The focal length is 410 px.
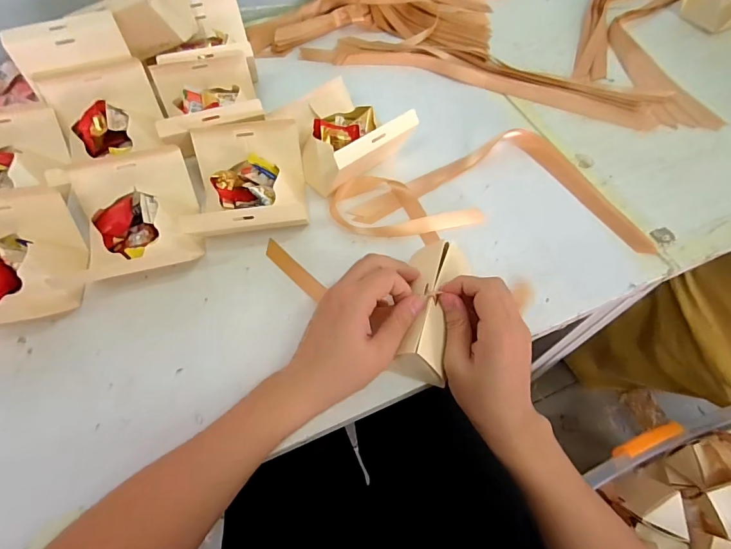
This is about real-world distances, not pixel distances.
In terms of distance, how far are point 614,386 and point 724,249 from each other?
0.740 metres

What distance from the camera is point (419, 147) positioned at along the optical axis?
1.881 feet

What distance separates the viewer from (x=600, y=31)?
68.3cm

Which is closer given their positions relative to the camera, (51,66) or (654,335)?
(51,66)

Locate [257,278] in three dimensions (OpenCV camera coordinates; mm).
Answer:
(-123, 4, 464)

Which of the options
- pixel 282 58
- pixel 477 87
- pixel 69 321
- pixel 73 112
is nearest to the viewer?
pixel 69 321

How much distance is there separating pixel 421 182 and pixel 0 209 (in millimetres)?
474

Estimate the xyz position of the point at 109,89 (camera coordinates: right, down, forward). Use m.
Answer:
(-0.336, -0.243, 0.537)

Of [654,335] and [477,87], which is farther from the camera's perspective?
[654,335]

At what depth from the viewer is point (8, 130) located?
1.722 feet

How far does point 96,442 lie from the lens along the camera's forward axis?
37.5 cm

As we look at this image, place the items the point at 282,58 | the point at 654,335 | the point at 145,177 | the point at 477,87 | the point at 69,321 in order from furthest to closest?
1. the point at 654,335
2. the point at 282,58
3. the point at 477,87
4. the point at 145,177
5. the point at 69,321

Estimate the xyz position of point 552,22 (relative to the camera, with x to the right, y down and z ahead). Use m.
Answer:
(0.323, -0.435, 0.706)

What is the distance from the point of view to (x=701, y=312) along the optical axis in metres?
0.721

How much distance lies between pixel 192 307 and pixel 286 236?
0.433ft

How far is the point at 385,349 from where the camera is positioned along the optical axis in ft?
1.139

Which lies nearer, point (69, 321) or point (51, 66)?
point (69, 321)

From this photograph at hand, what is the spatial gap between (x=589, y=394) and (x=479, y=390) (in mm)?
840

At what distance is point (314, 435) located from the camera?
388 mm

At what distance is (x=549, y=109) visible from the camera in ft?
1.974

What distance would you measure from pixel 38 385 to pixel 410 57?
2.131ft

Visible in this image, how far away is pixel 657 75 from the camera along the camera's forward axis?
0.638 metres

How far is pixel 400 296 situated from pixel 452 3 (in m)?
0.629
